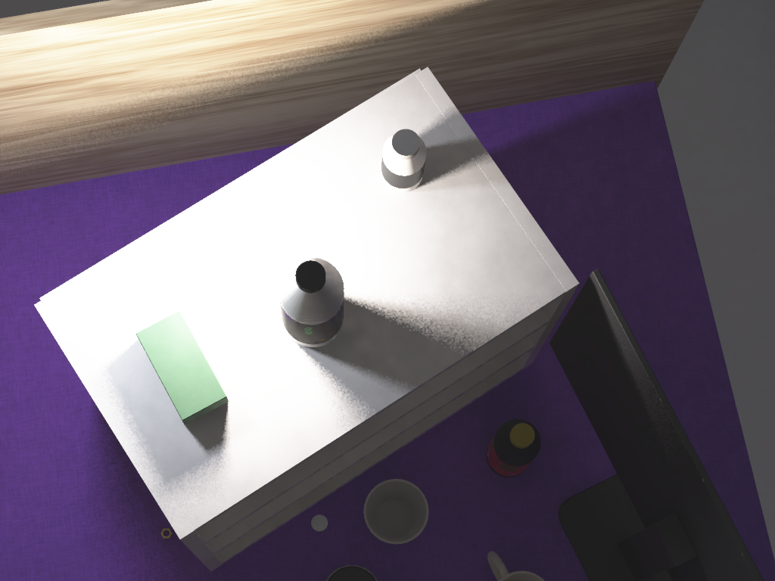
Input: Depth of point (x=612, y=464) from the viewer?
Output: 2.11 meters
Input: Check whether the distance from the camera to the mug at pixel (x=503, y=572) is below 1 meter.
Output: no
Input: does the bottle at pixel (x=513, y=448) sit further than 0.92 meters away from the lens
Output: yes
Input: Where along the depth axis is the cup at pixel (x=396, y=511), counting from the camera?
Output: 2.17 meters
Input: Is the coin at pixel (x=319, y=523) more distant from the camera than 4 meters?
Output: no
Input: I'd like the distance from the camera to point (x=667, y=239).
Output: 2.28 meters
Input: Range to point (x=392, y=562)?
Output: 2.16 meters
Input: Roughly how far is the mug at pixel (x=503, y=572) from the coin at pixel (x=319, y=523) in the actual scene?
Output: 0.26 meters
